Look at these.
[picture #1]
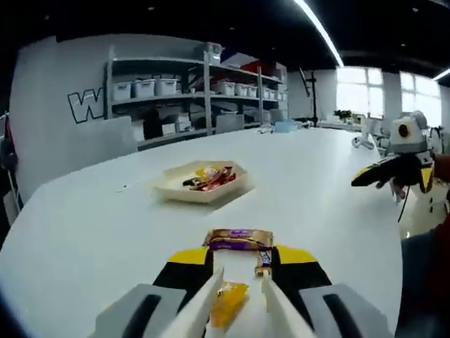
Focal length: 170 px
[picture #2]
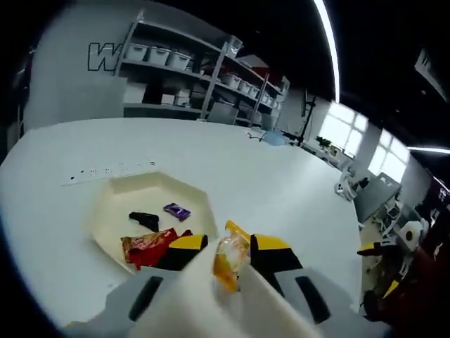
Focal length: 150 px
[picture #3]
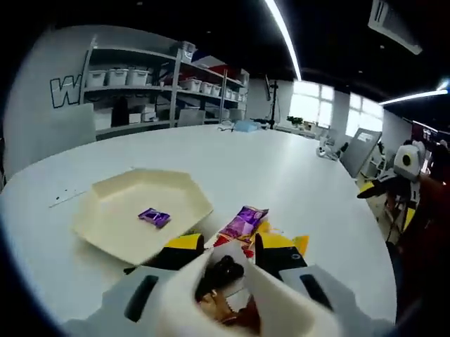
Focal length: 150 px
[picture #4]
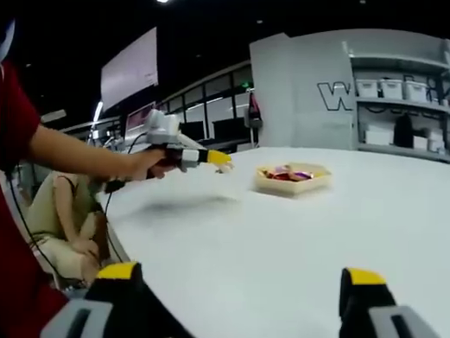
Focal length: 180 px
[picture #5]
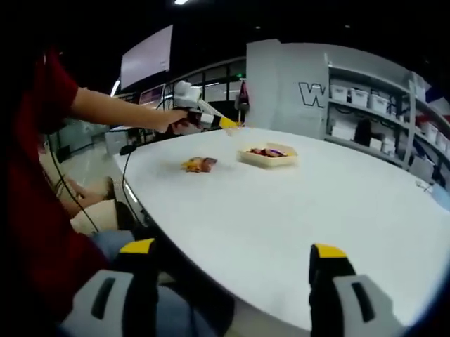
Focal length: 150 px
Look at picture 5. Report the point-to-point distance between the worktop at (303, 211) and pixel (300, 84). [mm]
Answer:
2702 mm
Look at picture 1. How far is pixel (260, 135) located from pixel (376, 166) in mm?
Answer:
1030 mm
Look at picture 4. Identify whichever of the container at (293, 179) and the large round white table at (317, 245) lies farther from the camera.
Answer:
the container
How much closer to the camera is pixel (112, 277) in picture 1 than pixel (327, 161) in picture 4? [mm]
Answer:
545 mm
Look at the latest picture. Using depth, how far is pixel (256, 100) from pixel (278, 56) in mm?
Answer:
1027 mm
